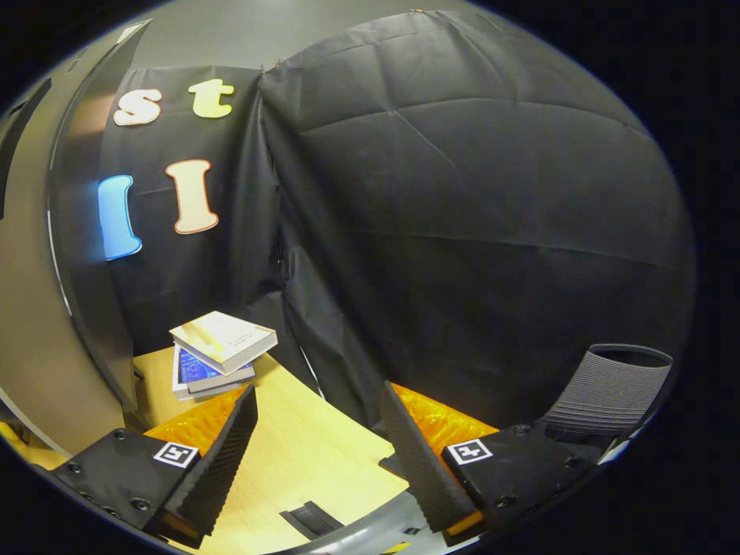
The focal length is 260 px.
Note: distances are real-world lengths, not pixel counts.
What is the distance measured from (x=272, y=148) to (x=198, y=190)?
0.333 m

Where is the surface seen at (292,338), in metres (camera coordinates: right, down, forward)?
(-0.308, 0.286, 0.963)

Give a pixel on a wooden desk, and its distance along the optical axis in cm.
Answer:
(300, 461), 30.9 cm

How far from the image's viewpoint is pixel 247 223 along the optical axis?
842mm

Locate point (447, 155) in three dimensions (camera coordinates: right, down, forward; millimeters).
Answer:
(174, -285, 455)

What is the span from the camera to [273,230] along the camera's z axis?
34.91 inches

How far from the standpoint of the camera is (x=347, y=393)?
92.3 centimetres

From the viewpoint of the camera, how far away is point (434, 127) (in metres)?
0.443

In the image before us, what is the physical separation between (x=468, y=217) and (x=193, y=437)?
0.541 metres

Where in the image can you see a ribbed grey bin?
(609,390)

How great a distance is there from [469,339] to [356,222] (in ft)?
1.459

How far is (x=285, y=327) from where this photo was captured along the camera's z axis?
950mm

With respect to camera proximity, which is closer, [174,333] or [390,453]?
[390,453]

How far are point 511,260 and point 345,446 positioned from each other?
502mm

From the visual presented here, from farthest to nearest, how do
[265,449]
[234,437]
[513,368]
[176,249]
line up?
[176,249] > [513,368] > [265,449] > [234,437]

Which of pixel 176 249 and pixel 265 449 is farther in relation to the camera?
pixel 176 249

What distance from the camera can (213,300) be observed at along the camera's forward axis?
2.534ft

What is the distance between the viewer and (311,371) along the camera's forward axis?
98.8 centimetres

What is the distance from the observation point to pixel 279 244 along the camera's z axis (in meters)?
0.924
